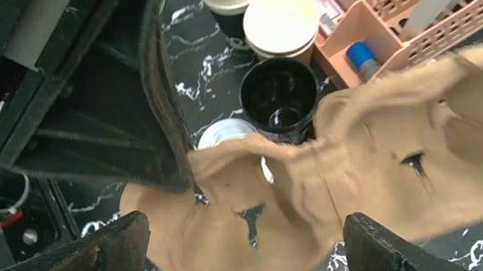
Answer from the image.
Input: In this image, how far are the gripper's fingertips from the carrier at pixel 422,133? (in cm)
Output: 11.9
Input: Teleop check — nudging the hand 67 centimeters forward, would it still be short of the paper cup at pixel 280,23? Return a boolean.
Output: False
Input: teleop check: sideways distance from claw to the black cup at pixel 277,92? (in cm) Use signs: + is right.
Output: +2.8
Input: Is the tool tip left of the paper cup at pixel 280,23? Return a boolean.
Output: True
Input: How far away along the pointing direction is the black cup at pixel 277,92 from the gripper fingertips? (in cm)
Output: 30.9
